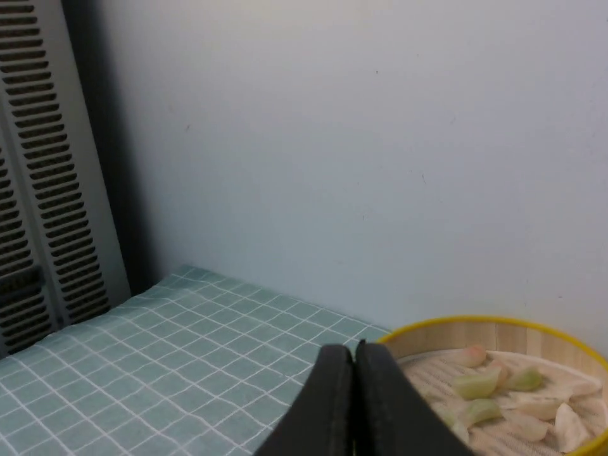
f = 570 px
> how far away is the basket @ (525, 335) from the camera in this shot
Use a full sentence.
The basket @ (525, 335) appears at a camera distance of 24.3 inches.
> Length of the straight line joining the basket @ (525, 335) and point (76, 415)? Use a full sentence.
The Euclidean distance from the basket @ (525, 335) to point (76, 415) measures 19.8 inches.
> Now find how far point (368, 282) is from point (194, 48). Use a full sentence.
Going straight from point (194, 48) to point (368, 282) covers 16.4 inches.
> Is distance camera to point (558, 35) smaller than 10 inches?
no
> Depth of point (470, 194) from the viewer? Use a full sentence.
Point (470, 194) has a depth from the camera of 24.4 inches.
